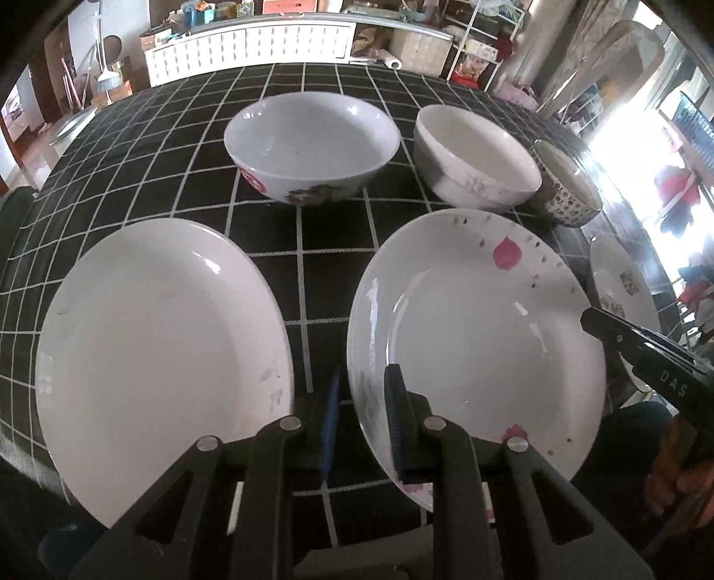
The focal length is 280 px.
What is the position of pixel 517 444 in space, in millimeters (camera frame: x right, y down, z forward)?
(47, 44, 64)

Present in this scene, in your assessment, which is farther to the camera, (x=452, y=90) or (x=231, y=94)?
(x=452, y=90)

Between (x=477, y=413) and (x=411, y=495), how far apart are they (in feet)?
0.223

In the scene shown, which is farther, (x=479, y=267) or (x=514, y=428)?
(x=479, y=267)

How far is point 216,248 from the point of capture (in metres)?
0.124

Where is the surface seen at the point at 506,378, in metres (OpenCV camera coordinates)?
(0.092, 0.050, 0.151)

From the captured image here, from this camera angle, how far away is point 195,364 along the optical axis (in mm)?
119

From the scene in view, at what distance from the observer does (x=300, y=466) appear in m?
0.064

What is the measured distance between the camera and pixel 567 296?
16.0cm

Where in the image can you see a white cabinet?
(250,49)

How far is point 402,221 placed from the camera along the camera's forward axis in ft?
0.631

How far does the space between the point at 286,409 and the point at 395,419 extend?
46 millimetres

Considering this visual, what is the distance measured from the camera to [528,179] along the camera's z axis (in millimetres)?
175

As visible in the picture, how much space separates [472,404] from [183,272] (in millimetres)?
181

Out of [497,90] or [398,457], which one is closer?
[398,457]

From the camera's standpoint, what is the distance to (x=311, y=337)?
0.479 feet

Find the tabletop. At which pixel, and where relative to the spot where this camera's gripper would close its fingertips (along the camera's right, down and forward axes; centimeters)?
[277,250], offset (-5.3, -6.5, 3.4)

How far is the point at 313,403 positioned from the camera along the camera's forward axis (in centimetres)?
9.0

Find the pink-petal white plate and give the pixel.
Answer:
(482,339)

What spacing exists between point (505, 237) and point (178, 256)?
0.205 meters
